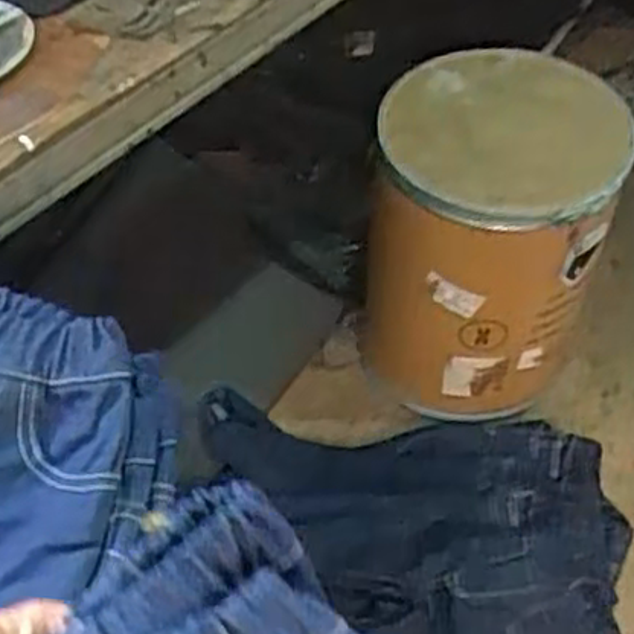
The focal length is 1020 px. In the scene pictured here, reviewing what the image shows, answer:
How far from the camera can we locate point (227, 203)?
1.785 metres

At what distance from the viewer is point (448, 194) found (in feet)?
4.578

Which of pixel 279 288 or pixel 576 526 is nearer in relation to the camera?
pixel 576 526

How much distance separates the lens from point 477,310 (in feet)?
5.013

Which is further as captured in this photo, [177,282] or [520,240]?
[177,282]

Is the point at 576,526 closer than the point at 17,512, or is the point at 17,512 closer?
the point at 17,512

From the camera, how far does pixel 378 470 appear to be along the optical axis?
1634 millimetres

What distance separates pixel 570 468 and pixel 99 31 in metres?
1.013

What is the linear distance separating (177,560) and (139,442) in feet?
0.665

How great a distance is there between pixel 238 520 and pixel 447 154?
1.133 m

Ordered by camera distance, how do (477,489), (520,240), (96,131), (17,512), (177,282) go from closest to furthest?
(17,512) < (96,131) < (520,240) < (477,489) < (177,282)

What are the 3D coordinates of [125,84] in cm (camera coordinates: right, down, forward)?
(-18.8, -22.6, 99.4)

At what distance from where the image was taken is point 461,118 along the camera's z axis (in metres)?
1.467

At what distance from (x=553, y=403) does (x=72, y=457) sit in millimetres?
1278

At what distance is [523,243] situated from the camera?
4.725 ft

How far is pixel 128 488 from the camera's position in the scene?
0.566m

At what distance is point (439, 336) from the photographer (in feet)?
5.260

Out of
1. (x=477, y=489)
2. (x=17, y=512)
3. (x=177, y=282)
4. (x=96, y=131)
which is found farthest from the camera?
(x=177, y=282)

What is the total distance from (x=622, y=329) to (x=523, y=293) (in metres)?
0.477

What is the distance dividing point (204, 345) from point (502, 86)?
2.210 feet

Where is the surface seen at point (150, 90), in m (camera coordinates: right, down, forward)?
(-0.169, -0.227, 1.027)

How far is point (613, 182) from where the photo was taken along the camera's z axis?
1404 millimetres

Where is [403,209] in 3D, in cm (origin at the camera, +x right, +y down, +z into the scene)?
(11.8, -15.0, 147.1)
